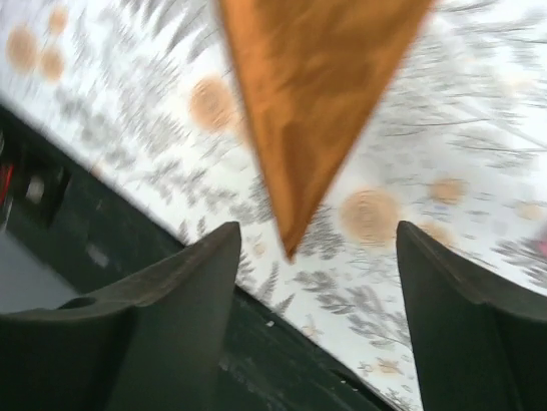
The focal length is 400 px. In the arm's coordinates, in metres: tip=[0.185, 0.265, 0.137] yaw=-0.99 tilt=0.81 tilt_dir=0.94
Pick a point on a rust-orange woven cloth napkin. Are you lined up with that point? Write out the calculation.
Rust-orange woven cloth napkin: pixel (324, 11)
Where the gripper would land if lowered vertically: (385, 187)
Offset right in the image ~ -0.041 m
Offset up in the image ~ 0.116 m
Image right, in the arm's axes = (cos(yaw), sin(yaw)) = (cos(-0.99), sin(-0.99)) = (0.549, -0.836)
Image up, in the arm's axes = (-sin(yaw), cos(yaw)) = (0.836, 0.549)
Move = offset right * image right + offset up * image up = -0.041 * (0.549, -0.836) + 0.116 * (0.836, 0.549) = (0.074, 0.098) m
New position = tip + move = (0.185, 0.265) + (0.074, 0.098) = (0.259, 0.363) m
Distance to move = sqrt(0.074**2 + 0.098**2) = 0.123 m
Lined up (within 0.02 m)? 0.123 >= 0.02, so no
